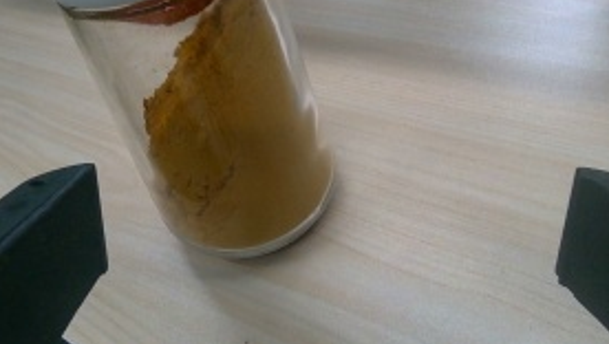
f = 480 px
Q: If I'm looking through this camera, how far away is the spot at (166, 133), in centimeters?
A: 11.3
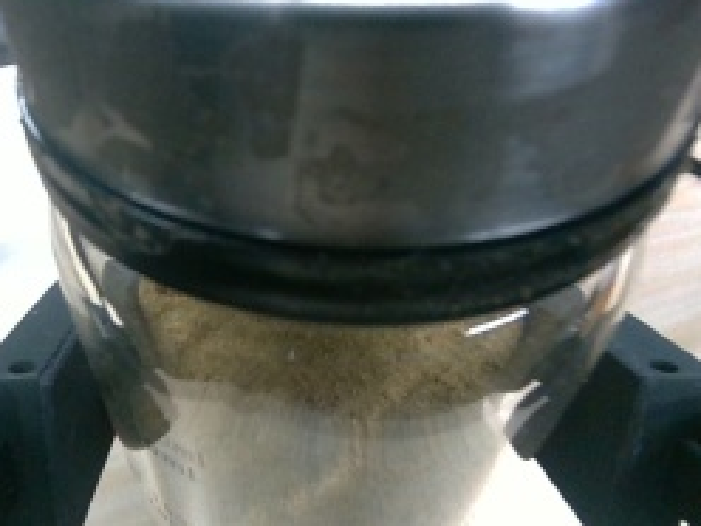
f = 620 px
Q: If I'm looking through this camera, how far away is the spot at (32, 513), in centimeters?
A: 7.0
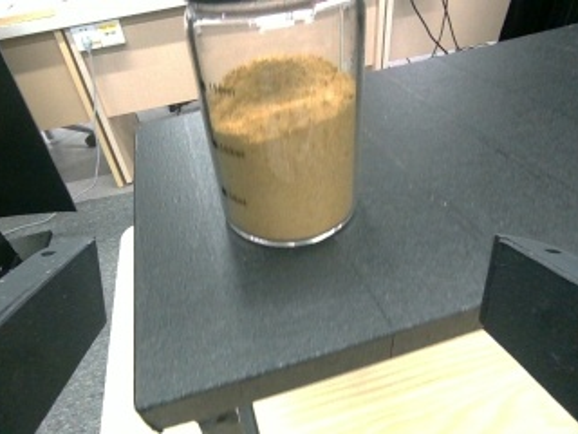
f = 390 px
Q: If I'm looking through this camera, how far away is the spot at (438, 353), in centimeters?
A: 33.6
